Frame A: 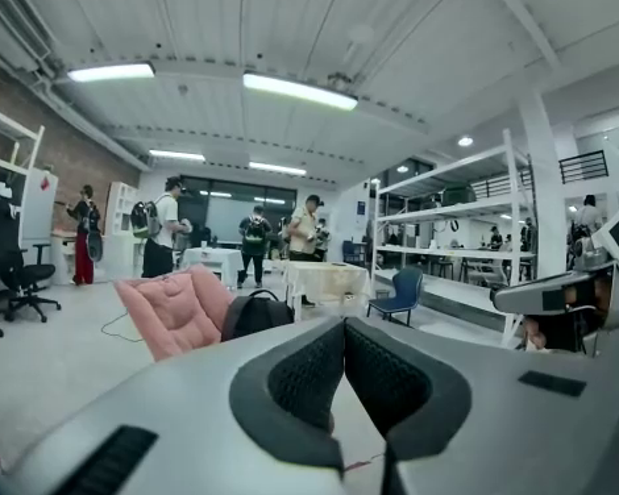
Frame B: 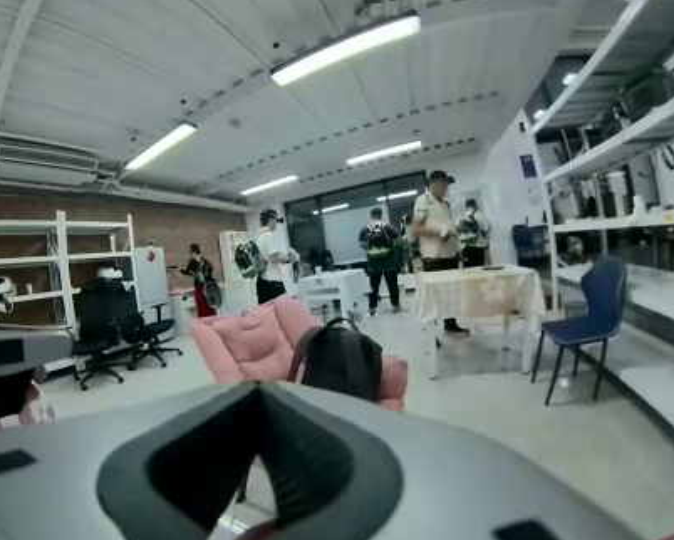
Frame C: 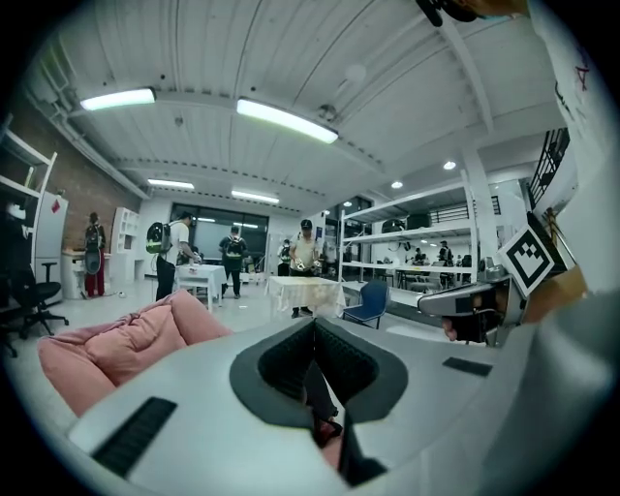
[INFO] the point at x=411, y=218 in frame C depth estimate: 1.6 meters
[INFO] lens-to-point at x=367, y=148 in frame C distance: 2.1 meters
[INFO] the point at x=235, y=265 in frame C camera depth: 3.3 meters
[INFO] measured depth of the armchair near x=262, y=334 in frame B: 1.1 meters
